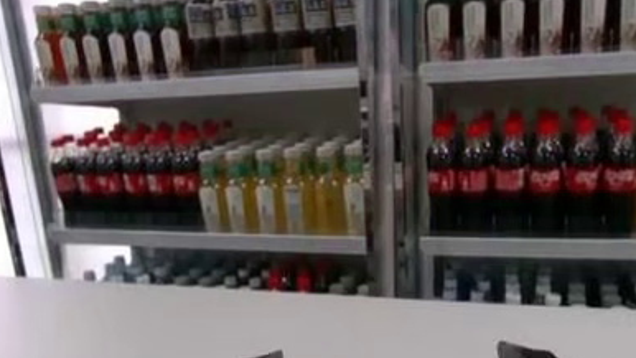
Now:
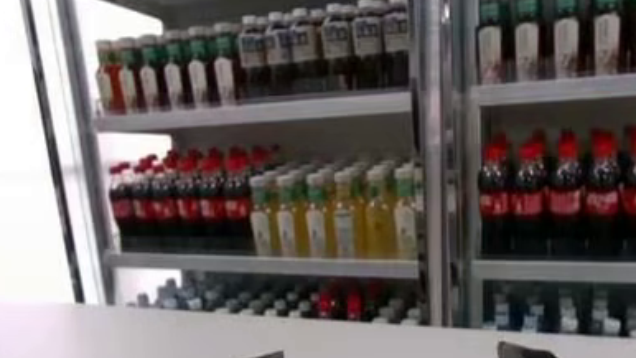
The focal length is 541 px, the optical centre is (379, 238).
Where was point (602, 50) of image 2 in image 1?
[547, 30]
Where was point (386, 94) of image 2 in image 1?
[335, 70]
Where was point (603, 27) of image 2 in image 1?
[548, 7]
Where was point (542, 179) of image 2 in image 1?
[489, 156]
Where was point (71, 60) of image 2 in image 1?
[10, 26]
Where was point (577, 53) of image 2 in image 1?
[523, 33]
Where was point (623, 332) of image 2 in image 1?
[564, 306]
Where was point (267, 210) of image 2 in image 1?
[216, 185]
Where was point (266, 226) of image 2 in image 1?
[214, 202]
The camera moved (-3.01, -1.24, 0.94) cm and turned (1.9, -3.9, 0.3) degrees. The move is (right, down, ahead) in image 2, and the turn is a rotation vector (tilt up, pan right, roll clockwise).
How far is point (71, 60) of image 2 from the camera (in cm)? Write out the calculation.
Same point in image 1: (10, 26)
Lens distortion: small
Without the rotation = (10, 26) rotated by (-1.9, 3.9, -0.3) degrees = (65, 57)
Shift in x = 65 - 71 = -6 px, too small to triangulate
Depth by eye ≈ 207.0 cm
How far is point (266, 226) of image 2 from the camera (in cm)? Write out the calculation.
Same point in image 1: (214, 202)
Lens distortion: small
Without the rotation = (214, 202) rotated by (-1.9, 3.9, -0.3) degrees = (254, 221)
Shift in x = 254 - 266 = -12 px
Pixels from centre = 254 - 379 = -125 px
Depth = (focal length · move right - pixels from centre · move ahead) / shift = (541 · (-3.01) - (-125) · 0.94) / (-12) = (-1628.41 - (-117.5)) / (-12) = -1510.91 / (-12) = 125.9 cm
